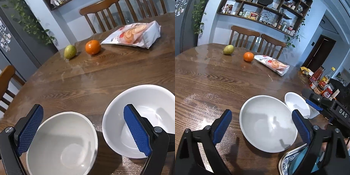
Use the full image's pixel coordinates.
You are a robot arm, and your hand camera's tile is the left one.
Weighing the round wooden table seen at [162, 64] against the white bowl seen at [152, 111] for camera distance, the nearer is the white bowl.
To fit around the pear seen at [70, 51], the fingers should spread 2.3 in.
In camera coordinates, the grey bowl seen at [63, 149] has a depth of 7.6 in.
